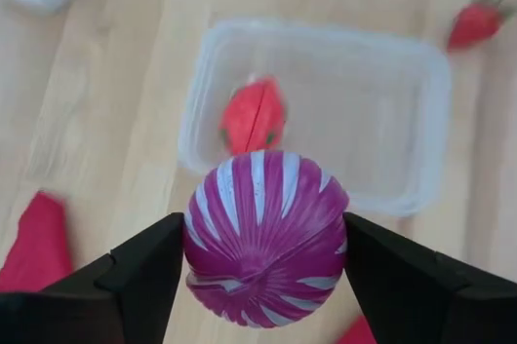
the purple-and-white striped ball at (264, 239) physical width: 48 mm
